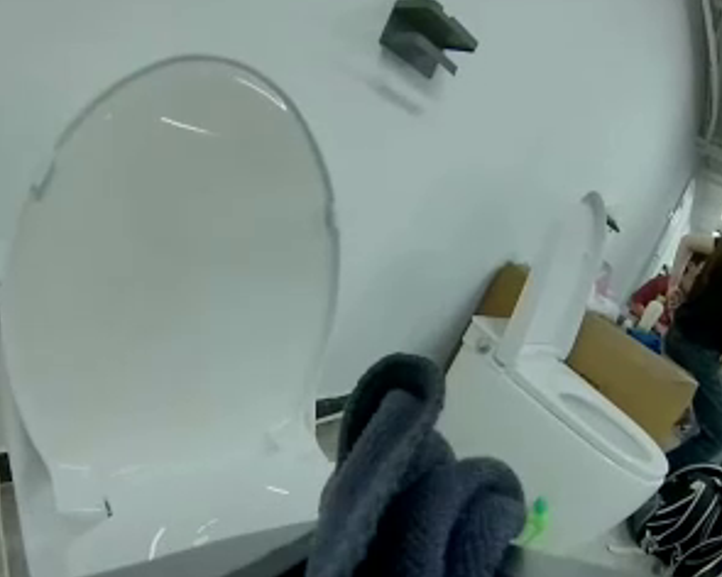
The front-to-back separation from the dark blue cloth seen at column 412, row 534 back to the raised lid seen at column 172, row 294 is 265 mm.
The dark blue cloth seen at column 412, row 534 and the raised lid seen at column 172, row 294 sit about 331 mm from each other.
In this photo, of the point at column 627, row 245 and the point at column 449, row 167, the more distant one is the point at column 627, row 245.
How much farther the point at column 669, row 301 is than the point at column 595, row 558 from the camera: 258 mm.
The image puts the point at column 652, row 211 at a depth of 2659 mm.
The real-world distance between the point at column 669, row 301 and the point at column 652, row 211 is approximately 2102 mm.
